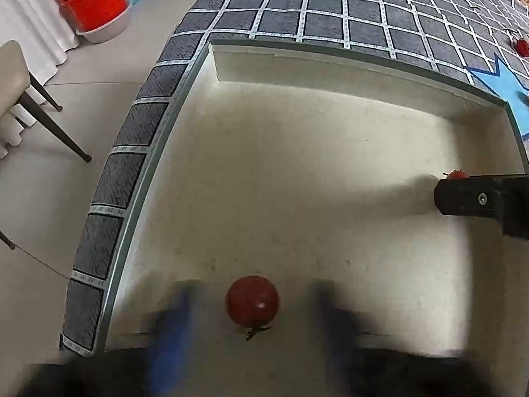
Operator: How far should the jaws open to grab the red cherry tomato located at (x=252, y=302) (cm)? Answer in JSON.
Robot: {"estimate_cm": 2.3}
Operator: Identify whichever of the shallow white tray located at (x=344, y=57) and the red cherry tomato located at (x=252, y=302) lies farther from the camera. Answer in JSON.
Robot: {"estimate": "shallow white tray"}
